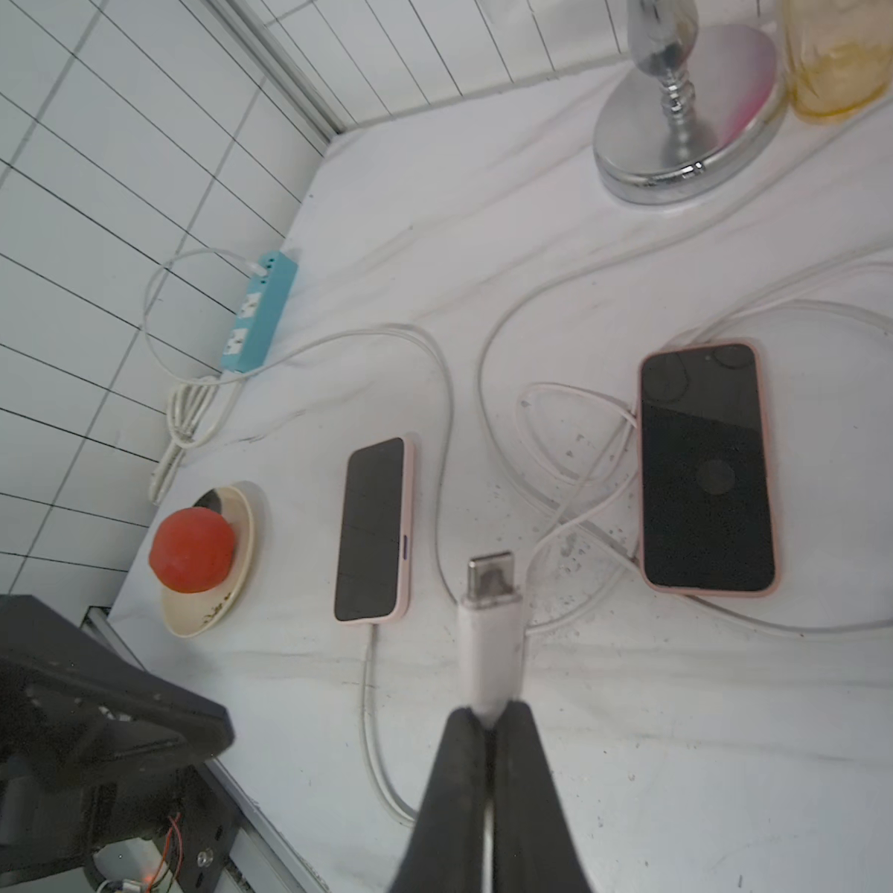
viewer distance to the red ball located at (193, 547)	0.494 m
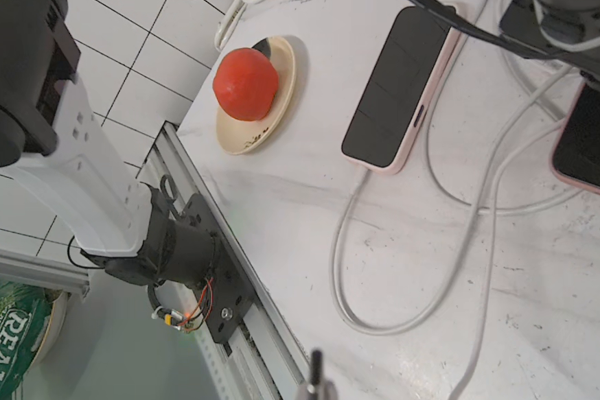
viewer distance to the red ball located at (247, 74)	0.538 m
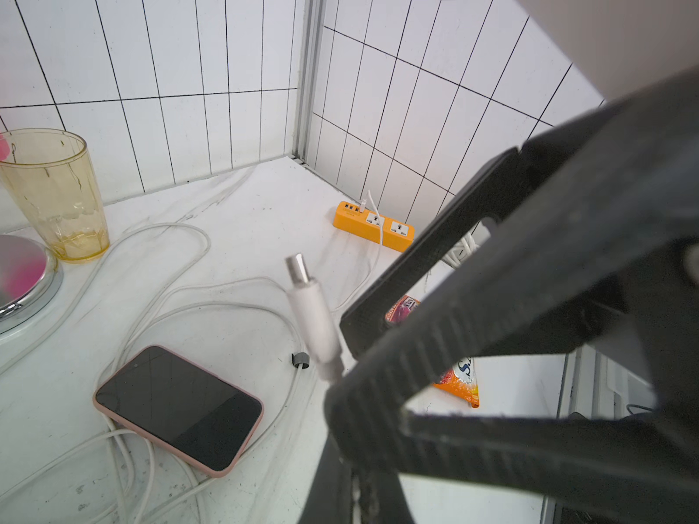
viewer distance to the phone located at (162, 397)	0.281 m
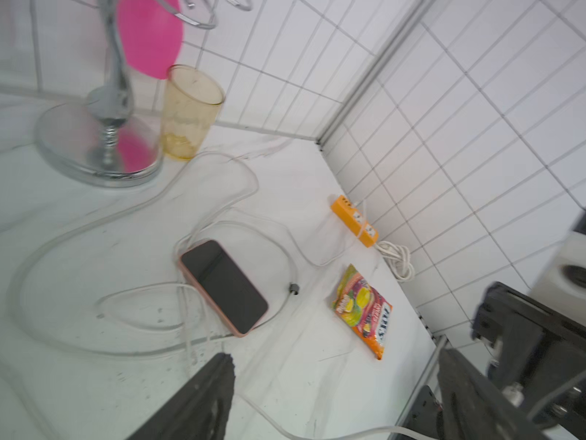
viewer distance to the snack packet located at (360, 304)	0.524 m
